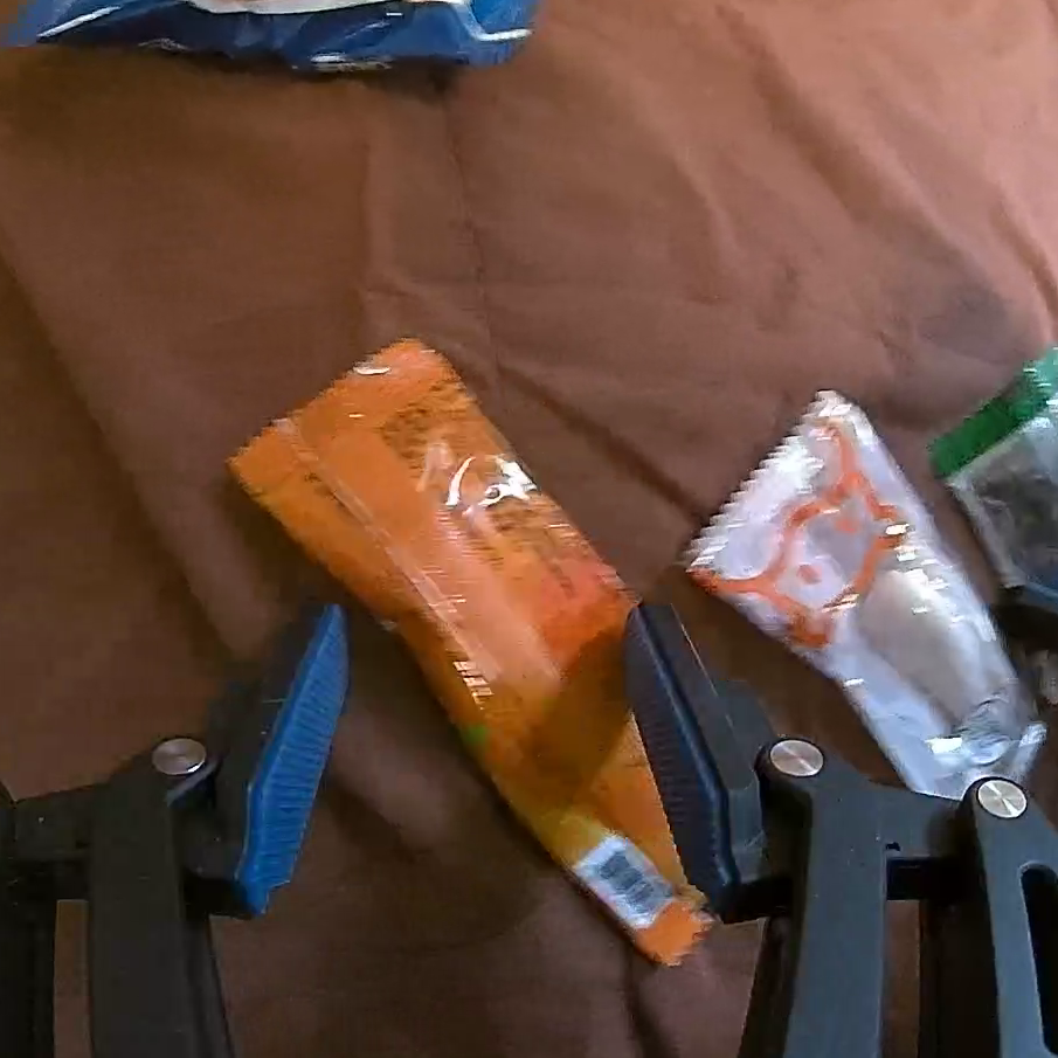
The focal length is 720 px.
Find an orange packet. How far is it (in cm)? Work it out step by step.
Location: (492, 612)
Edges: (447, 715), (615, 575)
Size in the image = sqrt((615 - 447)^2 + (715 - 575)^2) = 219 px
Real size: about 3.7 cm
Depth = focal length * real size / size in the image = 720 * 3.7 / 219 = 12.2 cm
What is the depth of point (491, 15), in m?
0.143
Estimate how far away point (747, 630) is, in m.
0.131
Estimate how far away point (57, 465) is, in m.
0.125
